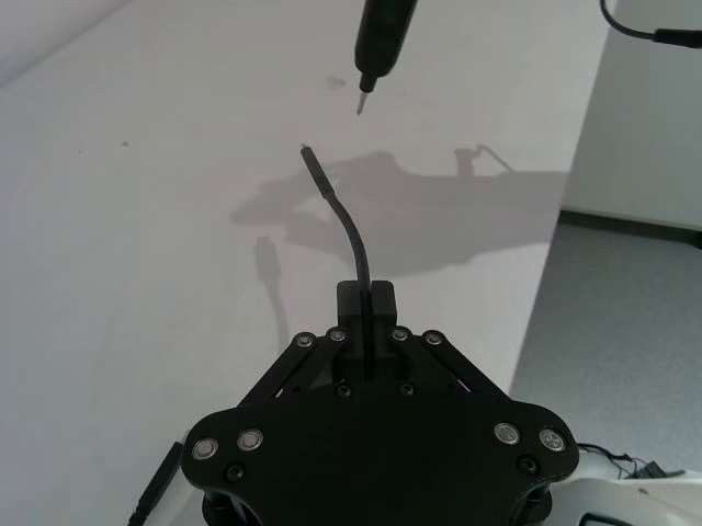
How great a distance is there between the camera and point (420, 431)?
9.4 cm

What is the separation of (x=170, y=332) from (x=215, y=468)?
0.204 meters

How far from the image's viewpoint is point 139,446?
0.801ft

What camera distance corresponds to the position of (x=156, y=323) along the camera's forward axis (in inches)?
10.94

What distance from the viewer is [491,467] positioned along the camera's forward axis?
8.6 centimetres

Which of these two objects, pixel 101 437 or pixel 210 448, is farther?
pixel 101 437

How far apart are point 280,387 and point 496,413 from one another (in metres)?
0.061

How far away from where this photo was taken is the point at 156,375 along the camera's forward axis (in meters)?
0.260

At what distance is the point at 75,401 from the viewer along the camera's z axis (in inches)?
10.23

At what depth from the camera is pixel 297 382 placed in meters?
0.126

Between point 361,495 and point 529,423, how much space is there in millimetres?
43

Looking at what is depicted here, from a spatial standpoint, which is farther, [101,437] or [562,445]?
[101,437]

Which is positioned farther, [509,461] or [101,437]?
[101,437]

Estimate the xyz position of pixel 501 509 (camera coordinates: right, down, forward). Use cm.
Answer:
(2.8, 4.5, 7.8)

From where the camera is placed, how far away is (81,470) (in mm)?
241

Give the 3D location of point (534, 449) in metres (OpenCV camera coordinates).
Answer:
(0.039, 0.039, 0.091)

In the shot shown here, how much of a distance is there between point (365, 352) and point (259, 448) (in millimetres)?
58

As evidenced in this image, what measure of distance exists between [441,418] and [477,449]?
10 mm

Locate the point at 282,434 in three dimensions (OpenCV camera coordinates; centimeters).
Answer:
(-1.5, 3.7, 9.5)

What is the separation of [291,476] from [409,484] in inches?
0.92

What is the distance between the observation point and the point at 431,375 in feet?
0.425
